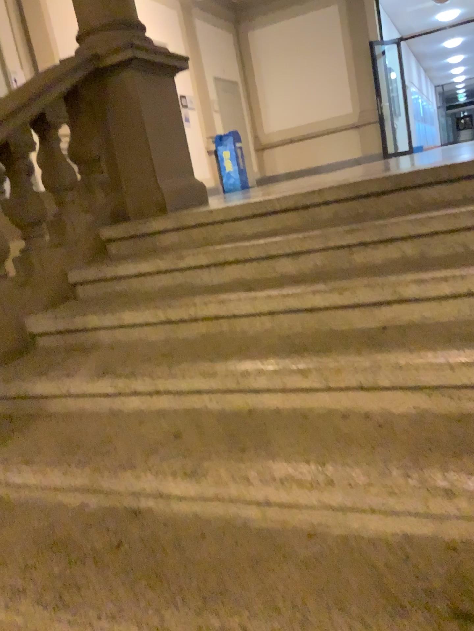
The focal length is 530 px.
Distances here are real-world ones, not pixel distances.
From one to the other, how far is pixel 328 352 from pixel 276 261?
666mm

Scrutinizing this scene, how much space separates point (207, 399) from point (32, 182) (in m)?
1.51

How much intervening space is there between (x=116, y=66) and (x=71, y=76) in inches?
11.3

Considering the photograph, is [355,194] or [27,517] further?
[355,194]

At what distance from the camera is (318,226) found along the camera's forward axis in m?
2.25

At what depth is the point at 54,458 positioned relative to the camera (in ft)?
5.45

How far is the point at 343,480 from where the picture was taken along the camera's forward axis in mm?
1272

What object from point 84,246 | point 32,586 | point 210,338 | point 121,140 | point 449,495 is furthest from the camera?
point 121,140

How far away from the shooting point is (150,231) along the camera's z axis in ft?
9.13

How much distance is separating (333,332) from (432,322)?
316mm

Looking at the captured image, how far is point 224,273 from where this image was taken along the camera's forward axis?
2.27 meters

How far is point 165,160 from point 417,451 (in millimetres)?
2468

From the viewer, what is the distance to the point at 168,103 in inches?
128

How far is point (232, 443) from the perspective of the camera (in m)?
1.50

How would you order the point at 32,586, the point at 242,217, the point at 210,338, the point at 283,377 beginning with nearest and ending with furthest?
1. the point at 32,586
2. the point at 283,377
3. the point at 210,338
4. the point at 242,217

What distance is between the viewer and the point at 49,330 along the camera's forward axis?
2295 millimetres

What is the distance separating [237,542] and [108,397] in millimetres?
819

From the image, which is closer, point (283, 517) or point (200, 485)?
point (283, 517)

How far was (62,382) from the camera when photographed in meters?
2.02

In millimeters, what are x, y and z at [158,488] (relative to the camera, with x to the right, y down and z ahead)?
(-222, 513, 1506)

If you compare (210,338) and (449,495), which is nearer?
(449,495)

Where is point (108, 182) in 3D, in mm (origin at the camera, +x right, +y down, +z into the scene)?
(-740, -735, 3066)

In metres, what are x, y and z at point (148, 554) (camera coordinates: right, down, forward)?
(-0.22, 0.62, 1.34)
